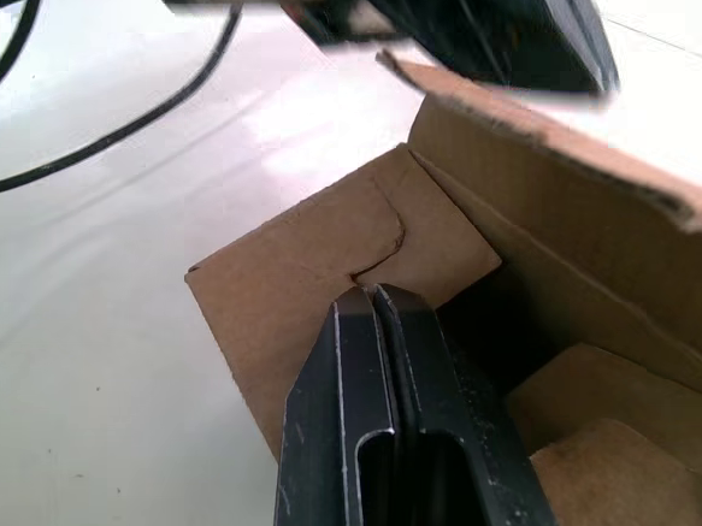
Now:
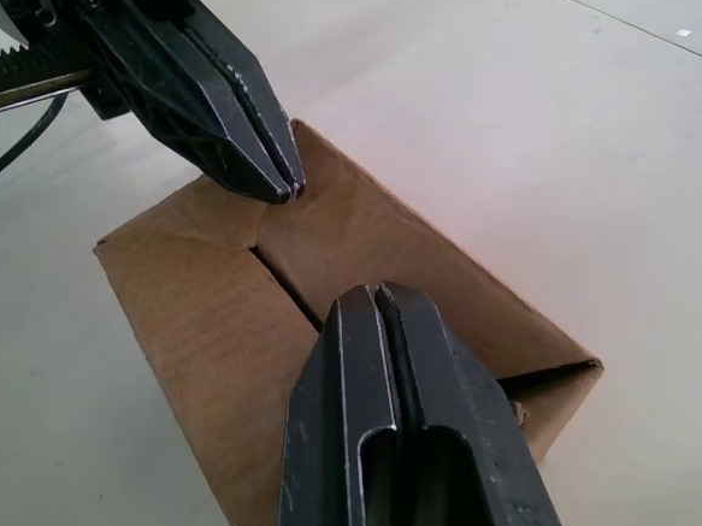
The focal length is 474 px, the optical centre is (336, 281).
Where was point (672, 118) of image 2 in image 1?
out of view
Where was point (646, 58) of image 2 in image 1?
out of view
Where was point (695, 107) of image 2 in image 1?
out of view
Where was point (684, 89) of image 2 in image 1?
out of view
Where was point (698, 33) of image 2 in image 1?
out of view
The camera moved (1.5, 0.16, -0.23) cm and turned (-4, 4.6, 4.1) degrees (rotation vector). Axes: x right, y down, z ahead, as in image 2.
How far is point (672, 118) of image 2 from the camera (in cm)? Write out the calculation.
Match in image 1: out of view, so can't triangulate
Depth: about 17.7 cm
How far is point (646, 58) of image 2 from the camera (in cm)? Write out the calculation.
Match in image 1: out of view, so can't triangulate
Depth: about 19.8 cm
